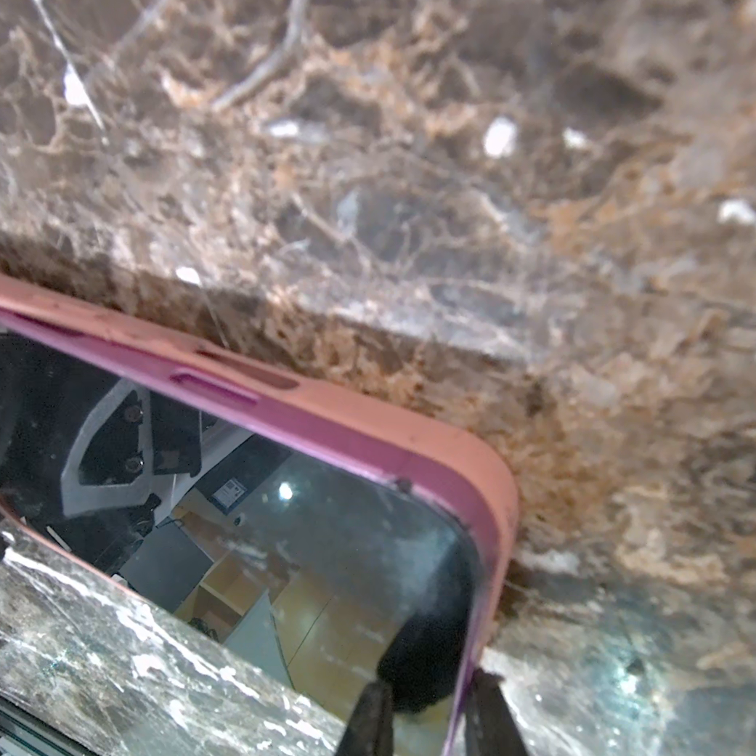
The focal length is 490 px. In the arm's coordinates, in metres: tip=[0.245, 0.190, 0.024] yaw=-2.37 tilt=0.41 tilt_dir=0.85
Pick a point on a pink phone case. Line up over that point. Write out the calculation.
Pink phone case: pixel (338, 415)
Where the gripper would land: (426, 700)
Gap right in the image ≈ -0.018 m
Gap up in the image ≈ 0.052 m
Image right, in the arm's axes = (cos(yaw), sin(yaw)) = (cos(-2.37), sin(-2.37)) = (-0.717, -0.697)
Image up, in the arm's axes = (-sin(yaw), cos(yaw)) = (0.697, -0.717)
Move = gap right * image right + gap up * image up = -0.018 * (-0.717, -0.697) + 0.052 * (0.697, -0.717) = (0.049, -0.025) m
Target = tip + move = (0.245, 0.190) + (0.049, -0.025) = (0.294, 0.165) m
Distance to move = sqrt(0.049^2 + (-0.025)^2) = 0.055 m
Lined up before the move (within 0.02 m)? 0.055 >= 0.02, so no
